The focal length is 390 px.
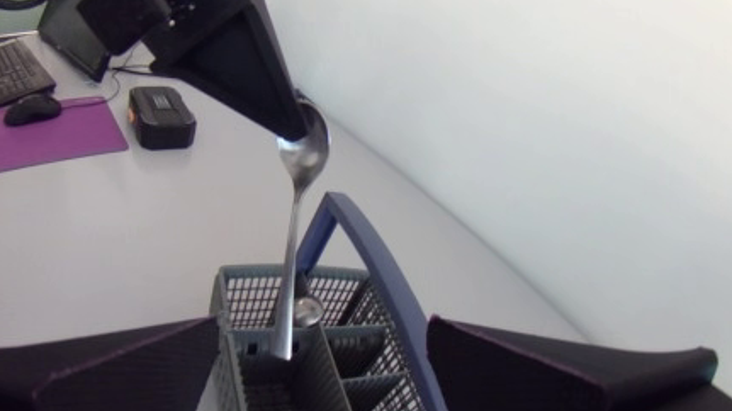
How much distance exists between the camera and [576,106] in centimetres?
61.9

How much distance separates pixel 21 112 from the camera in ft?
1.567

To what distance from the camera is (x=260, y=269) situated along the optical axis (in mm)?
317

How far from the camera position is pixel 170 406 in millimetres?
71

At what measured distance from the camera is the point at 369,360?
0.345 meters

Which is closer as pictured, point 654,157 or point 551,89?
point 654,157

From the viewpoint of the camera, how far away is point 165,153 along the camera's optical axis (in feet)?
1.962

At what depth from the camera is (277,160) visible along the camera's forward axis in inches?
28.39

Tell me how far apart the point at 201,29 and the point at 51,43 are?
1175mm

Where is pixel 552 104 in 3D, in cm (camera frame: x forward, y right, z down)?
(64.8, 35.2, -19.1)

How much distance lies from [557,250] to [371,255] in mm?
589

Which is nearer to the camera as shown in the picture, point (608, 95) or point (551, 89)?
point (608, 95)

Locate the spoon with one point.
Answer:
(294,236)

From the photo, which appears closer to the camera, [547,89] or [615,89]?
[615,89]

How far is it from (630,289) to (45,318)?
2.888 ft

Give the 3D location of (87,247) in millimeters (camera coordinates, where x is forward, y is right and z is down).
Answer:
(379, -337, 47)

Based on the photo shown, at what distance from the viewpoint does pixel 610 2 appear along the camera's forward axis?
52.8cm

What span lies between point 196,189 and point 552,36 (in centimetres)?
68.7
